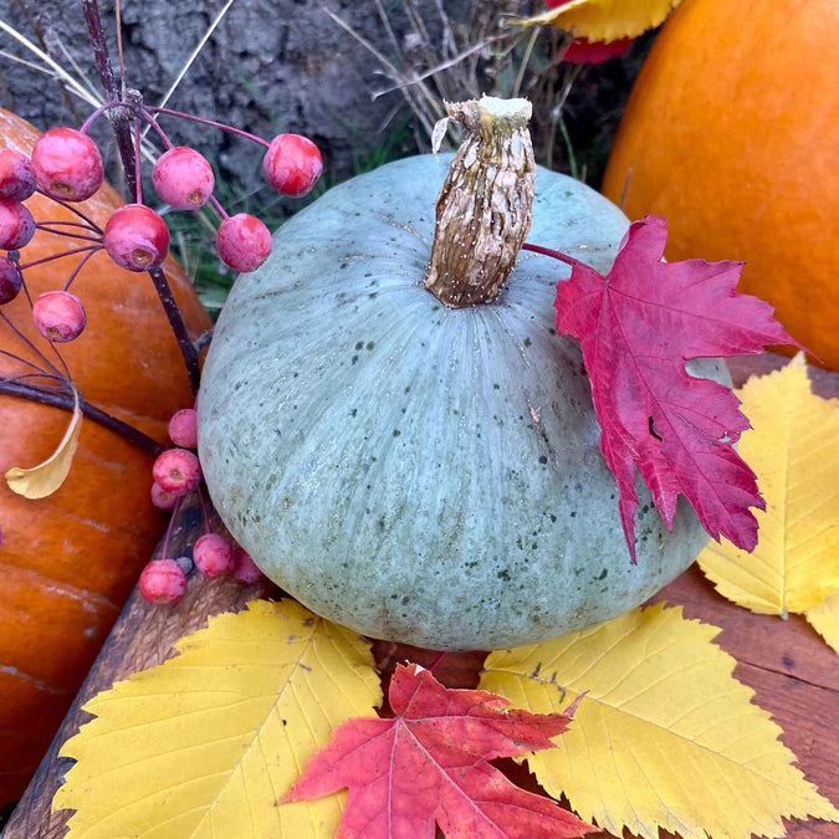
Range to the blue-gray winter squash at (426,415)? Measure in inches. approx. 14.8 in
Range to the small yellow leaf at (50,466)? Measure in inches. approx. 15.8 in
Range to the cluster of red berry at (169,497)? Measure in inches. approx. 18.2 in
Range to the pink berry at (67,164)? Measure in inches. approx. 13.7 in
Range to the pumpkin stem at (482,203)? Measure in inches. approx. 14.4 in
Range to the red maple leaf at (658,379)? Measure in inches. approx. 14.4 in
